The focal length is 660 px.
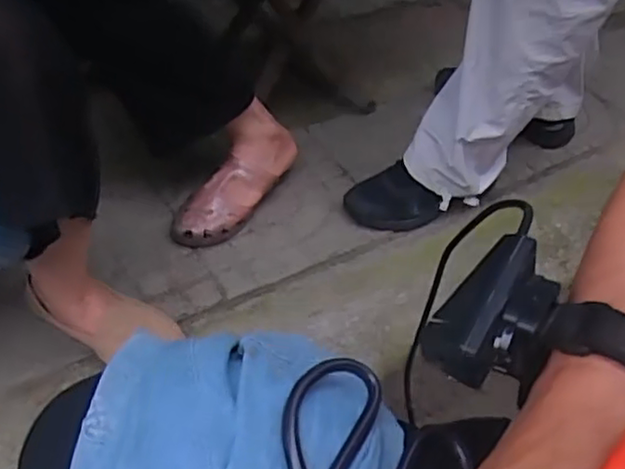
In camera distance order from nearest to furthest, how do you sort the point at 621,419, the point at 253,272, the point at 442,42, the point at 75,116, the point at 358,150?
the point at 621,419, the point at 75,116, the point at 253,272, the point at 358,150, the point at 442,42

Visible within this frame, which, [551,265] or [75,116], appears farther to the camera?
[551,265]

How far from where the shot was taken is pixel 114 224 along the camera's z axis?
36.40 inches

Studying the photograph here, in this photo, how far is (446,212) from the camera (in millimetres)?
1027

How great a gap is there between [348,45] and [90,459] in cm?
114.6

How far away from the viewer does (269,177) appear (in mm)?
1014

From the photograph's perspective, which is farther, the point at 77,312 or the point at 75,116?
the point at 77,312

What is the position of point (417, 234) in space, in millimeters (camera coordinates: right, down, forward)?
(161, 0, 1014)

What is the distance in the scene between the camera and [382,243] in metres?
0.994

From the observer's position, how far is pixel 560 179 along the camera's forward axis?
45.65 inches

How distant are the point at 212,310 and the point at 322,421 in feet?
1.678

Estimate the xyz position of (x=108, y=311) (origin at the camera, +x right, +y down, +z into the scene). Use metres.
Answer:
(-0.247, 0.093, 0.795)

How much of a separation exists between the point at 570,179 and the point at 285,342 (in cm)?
85.7

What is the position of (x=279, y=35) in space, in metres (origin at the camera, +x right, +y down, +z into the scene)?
(-0.062, -0.378, 1.253)

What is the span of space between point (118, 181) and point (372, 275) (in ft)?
1.348

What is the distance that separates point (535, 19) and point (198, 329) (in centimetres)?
56.7

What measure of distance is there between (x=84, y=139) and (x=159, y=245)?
15.91 inches

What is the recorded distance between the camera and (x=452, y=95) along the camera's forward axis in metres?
0.930

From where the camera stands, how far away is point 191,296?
0.898m

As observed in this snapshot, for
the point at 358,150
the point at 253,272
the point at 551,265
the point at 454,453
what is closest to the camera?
the point at 454,453

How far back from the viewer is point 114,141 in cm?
94.8

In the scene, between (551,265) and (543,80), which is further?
(551,265)

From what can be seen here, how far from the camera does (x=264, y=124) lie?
0.985 metres
